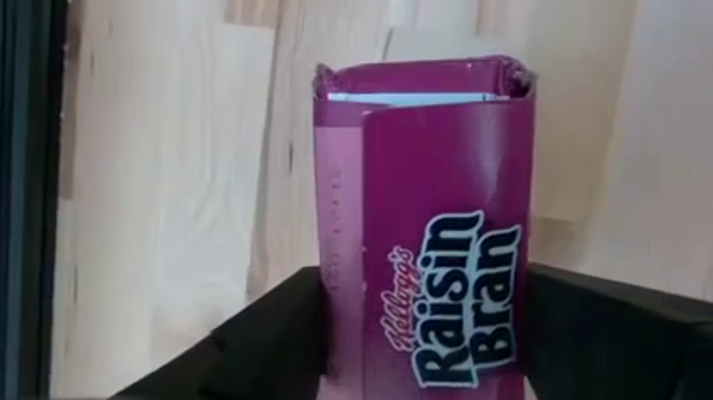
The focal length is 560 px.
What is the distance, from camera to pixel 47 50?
236 mm

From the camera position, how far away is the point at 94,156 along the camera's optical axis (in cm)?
25.0

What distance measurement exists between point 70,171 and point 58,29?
63mm

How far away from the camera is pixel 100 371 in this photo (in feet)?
0.868

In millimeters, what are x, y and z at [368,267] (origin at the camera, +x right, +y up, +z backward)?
(2, -11, -93)

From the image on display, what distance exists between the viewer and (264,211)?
0.234m

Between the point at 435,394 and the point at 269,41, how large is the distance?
16.8cm

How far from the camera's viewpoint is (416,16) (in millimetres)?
208

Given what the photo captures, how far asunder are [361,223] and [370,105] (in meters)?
0.019

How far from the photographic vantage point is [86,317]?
0.861ft

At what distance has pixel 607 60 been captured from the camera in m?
0.194

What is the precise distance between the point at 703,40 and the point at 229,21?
0.176 meters

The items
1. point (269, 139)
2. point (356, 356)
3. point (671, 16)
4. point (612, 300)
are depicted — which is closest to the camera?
point (612, 300)

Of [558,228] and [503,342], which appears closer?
[503,342]

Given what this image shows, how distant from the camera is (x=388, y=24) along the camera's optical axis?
0.693 feet

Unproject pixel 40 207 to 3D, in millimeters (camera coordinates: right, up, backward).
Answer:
(-142, -3, -250)

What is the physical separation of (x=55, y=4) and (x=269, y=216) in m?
0.130

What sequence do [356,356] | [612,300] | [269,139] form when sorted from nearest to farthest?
1. [612,300]
2. [356,356]
3. [269,139]

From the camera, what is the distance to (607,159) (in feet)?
0.650

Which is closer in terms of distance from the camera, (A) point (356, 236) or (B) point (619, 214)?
(A) point (356, 236)

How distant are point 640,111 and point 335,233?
0.149m

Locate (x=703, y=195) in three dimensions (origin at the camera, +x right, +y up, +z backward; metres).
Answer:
(0.122, 0.002, -0.192)

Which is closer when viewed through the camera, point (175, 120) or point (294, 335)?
point (294, 335)
